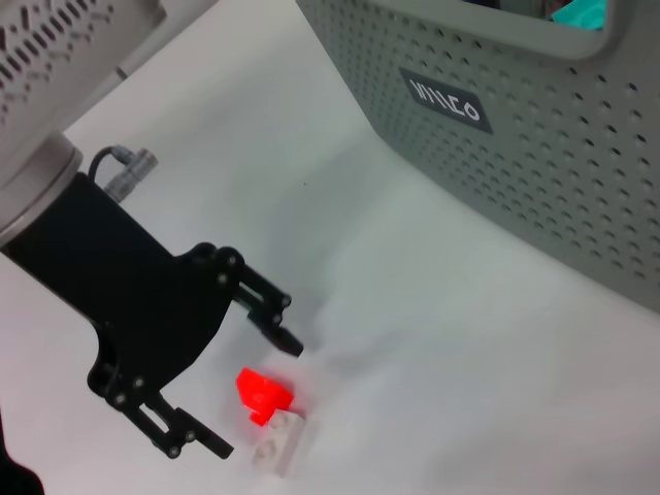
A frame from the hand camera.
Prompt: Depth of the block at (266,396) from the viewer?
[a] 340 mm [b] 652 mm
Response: [a]

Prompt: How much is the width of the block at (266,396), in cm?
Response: 1.9 cm.

